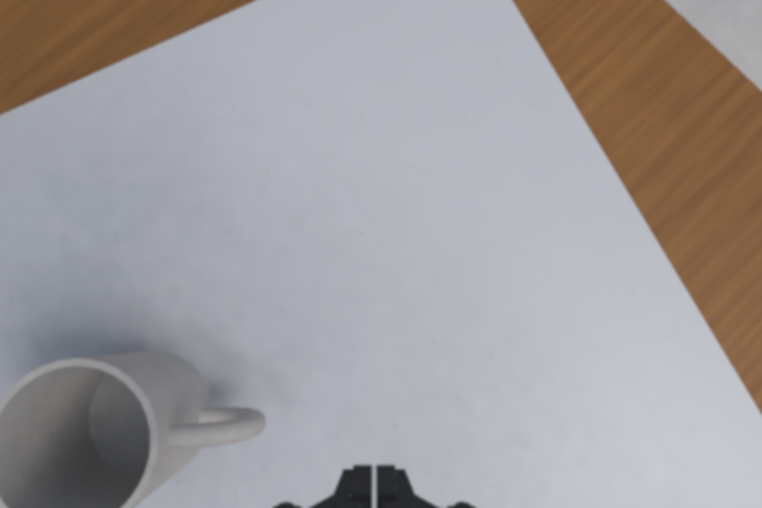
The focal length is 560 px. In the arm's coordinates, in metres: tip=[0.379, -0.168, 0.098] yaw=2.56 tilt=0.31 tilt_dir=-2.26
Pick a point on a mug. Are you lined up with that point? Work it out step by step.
Mug: at (99, 439)
Going straight down, the gripper lands at: (363, 412)
Offset right in the picture: about -0.144 m
Offset up in the picture: about -0.012 m
Picture right, in the arm's axes = (cos(yaw), sin(yaw)) = (cos(2.56), sin(2.56)) = (-0.836, 0.549)
Picture up, in the arm's axes = (-sin(yaw), cos(yaw)) = (-0.549, -0.836)
Move = offset right * picture right + offset up * picture up = -0.144 * (-0.836, 0.549) + (-0.012) * (-0.549, -0.836) = (0.127, -0.069) m
New position = tip + move = (0.379, -0.168) + (0.127, -0.069) = (0.506, -0.237) m
Length of the move = sqrt(0.127^2 + (-0.069)^2) = 0.145 m
Lined up (within 0.02 m)? 0.145 >= 0.02, so no
